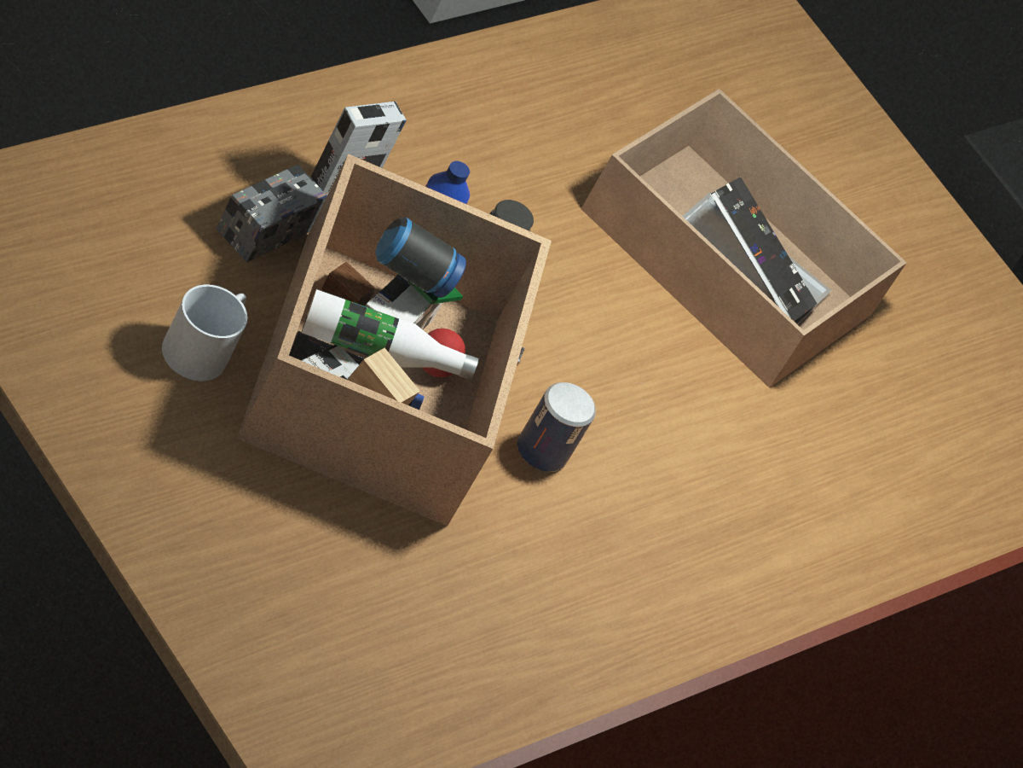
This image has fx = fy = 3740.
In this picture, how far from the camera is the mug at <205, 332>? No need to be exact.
~4.8 m
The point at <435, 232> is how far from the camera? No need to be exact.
~5.1 m
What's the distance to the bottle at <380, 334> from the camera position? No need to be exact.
~4.9 m
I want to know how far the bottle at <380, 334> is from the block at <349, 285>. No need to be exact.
~0.2 m
